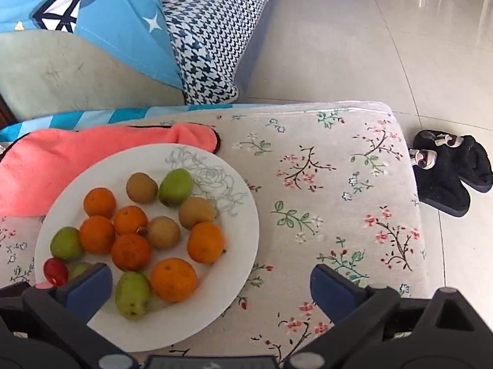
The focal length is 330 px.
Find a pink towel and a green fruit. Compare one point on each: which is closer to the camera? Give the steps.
Pink towel: at (29, 176), depth ≈ 33.1 cm
Green fruit: at (177, 186), depth ≈ 28.0 cm
Compare the depths: 28.0 < 33.1
Answer: green fruit
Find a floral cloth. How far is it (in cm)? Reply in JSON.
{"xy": [327, 174], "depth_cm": 29.6}
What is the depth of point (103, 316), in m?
0.233
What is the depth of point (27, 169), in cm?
33.7
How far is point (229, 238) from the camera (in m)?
0.259
